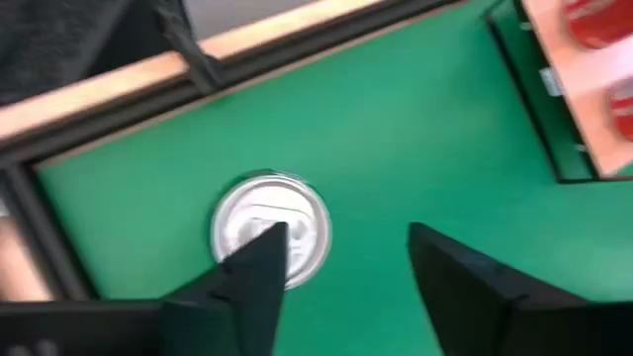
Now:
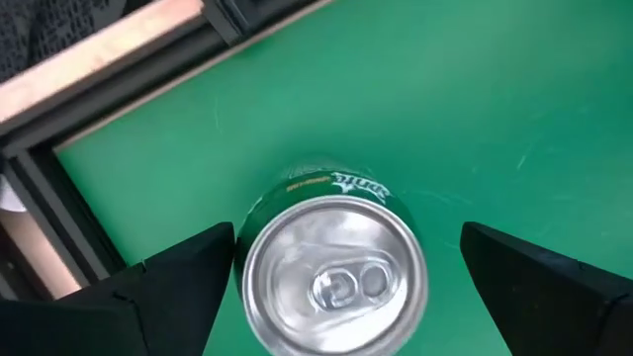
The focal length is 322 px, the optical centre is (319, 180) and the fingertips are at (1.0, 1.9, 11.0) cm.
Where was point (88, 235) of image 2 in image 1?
[61, 243]
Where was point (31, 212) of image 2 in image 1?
[12, 217]
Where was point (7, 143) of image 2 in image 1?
[1, 156]
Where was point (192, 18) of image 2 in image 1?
[178, 75]
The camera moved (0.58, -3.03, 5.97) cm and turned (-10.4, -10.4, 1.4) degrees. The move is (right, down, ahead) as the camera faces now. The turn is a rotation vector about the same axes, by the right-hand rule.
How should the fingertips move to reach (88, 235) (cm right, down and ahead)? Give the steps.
Same point in image 1: (61, 243)
Lens distortion: small
Corrected for the turn = (61, 243) rotated by (10.4, 10.4, -1.4) degrees = (150, 185)
Shift in x = 150 − 88 = 62 px
Pixels from centre = 150 − 319 = -169 px
Depth = (focal length × move right − pixels from centre × move ahead) / shift = (322 × 0.58 − (-169) × 5.97) / 62 = (186.76 − (-1008.93)) / 62 = 1195.69 / 62 = 19.3 cm
Right of the camera ≈ -14.1 cm
Down from the camera ≈ 3.4 cm
From the fingertips = (right, down, depth) − fingertips = (-14.1, 3.4, 19.3) − (1.0, 1.9, 11.0) = (-15.1, 1.5, 8.3) cm
Would closing now pinch that exact spot? no
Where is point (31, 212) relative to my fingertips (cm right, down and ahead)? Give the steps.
Same point in image 1: (12, 217)
Lens distortion: small
Corrected for the turn = (12, 217) rotated by (10.4, 10.4, -1.4) degrees = (109, 163)
Shift in x = 109 − 31 = 78 px
Pixels from centre = 109 − 319 = -210 px
Depth = (focal length × move right − pixels from centre × move ahead) / shift = (322 × 0.58 − (-210) × 5.97) / 78 = (186.76 − (-1253.7)) / 78 = 1440.46 / 78 = 18.5 cm
Right of the camera ≈ -16.9 cm
Down from the camera ≈ 1.8 cm
From the fingertips = (right, down, depth) − fingertips = (-16.9, 1.8, 18.5) − (1.0, 1.9, 11.0) = (-17.9, -0.1, 7.5) cm
Would closing now pinch that exact spot? no
